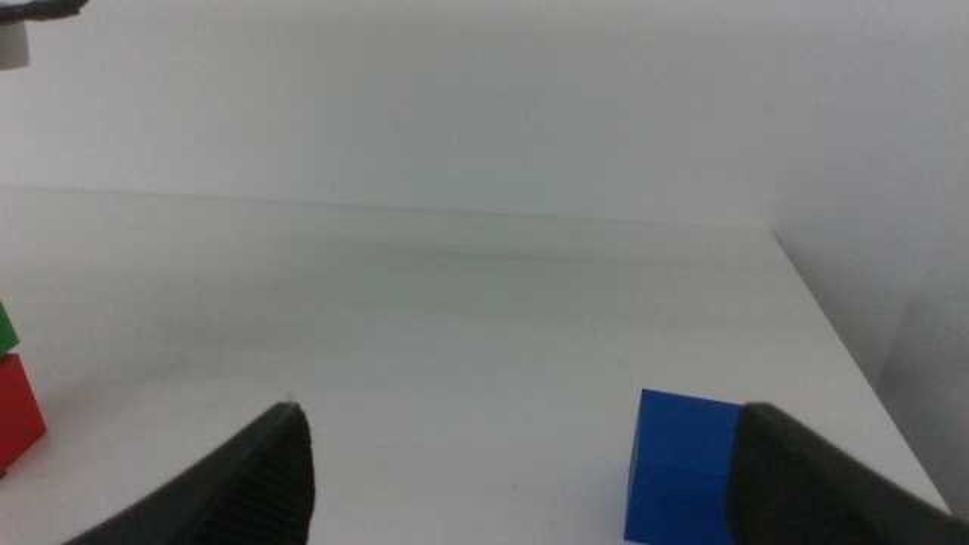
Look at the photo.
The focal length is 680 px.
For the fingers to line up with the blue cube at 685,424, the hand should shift 8.2 centimetres to the right.
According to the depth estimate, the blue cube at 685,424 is 29.9 centimetres from the camera.
